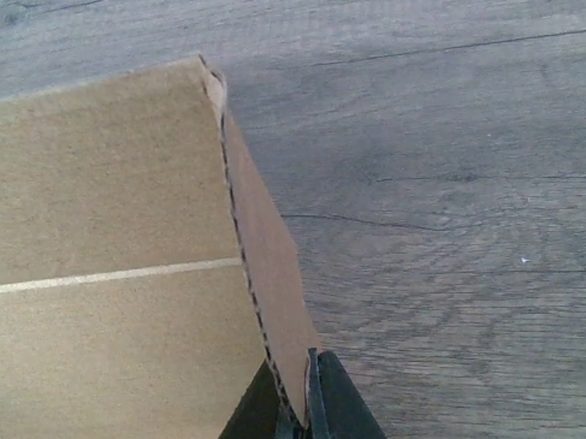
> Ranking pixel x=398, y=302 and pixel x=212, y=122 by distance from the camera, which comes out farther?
Pixel x=398, y=302.
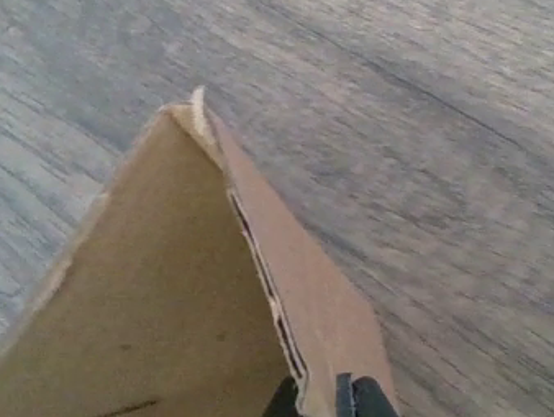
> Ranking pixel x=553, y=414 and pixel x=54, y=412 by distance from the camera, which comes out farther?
Pixel x=553, y=414.
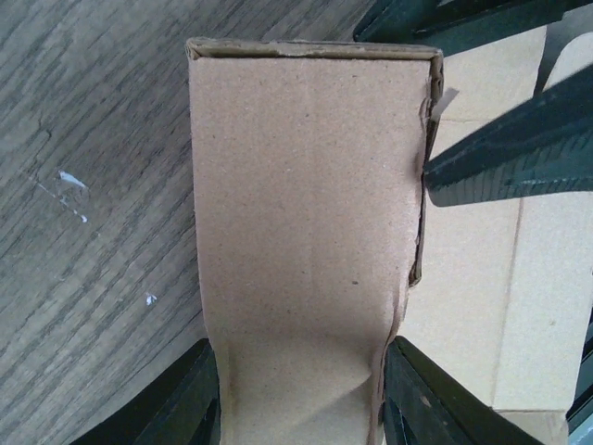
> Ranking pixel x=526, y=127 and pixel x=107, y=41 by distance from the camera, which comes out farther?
Pixel x=107, y=41.
